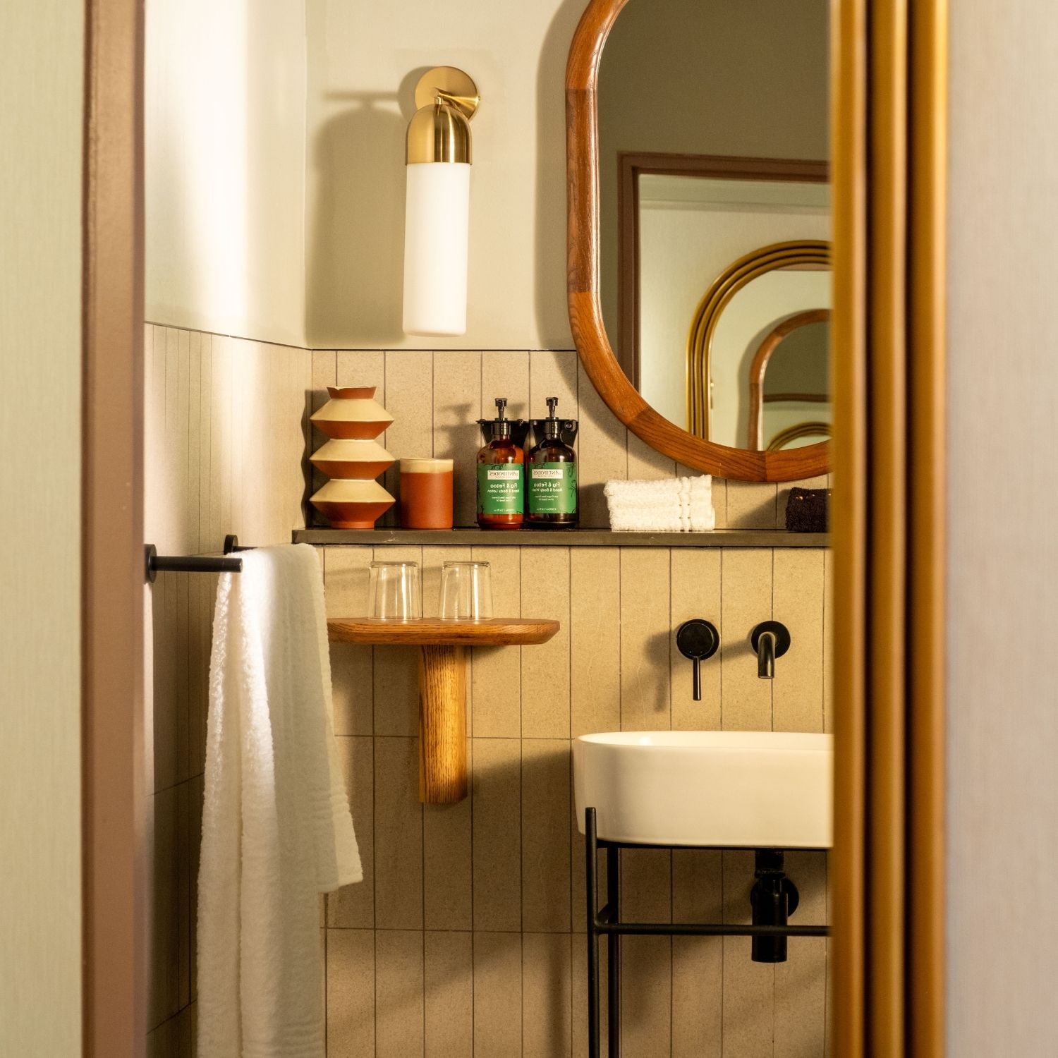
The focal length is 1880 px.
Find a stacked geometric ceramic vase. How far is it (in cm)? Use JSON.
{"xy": [351, 458], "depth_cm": 282.6}
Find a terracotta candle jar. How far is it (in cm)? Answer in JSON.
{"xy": [425, 493], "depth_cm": 284.5}
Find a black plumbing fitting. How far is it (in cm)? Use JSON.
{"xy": [771, 905], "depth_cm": 264.2}
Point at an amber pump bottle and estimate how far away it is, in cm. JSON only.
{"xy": [501, 475], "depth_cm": 283.3}
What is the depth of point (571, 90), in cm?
285.5
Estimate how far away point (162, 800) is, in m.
2.391
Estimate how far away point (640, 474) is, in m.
2.888
